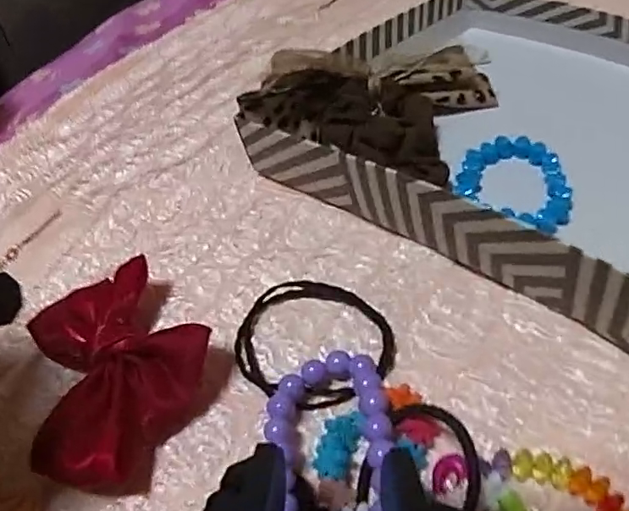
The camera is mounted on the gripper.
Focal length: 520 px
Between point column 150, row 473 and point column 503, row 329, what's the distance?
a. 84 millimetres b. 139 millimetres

b.

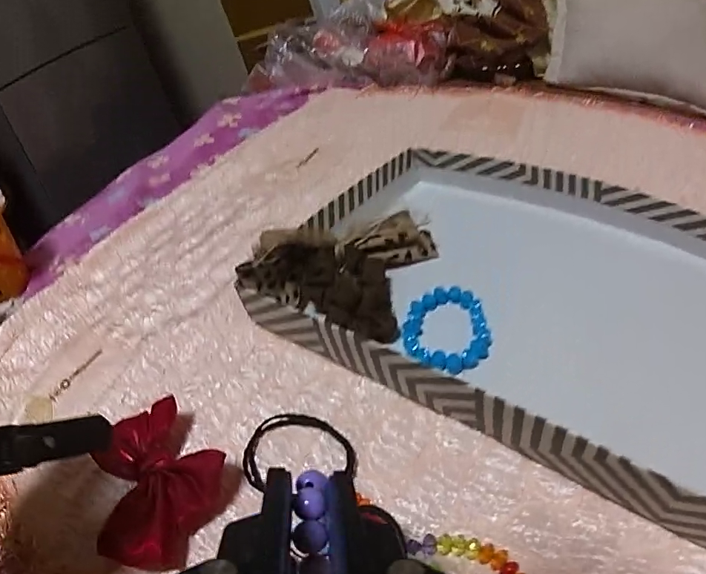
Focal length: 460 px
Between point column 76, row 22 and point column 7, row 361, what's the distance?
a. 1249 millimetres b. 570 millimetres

a.

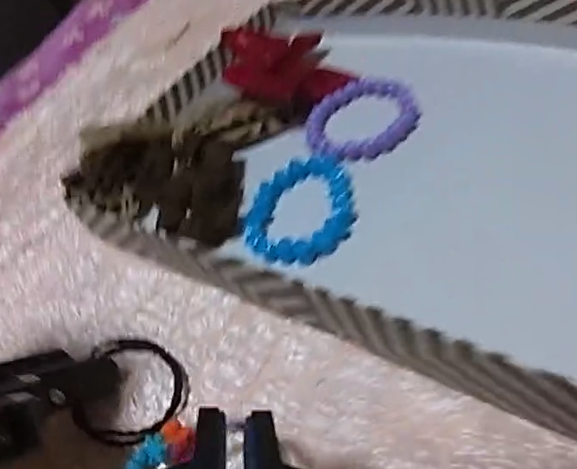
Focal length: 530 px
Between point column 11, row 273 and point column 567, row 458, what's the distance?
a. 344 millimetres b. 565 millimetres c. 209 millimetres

a.

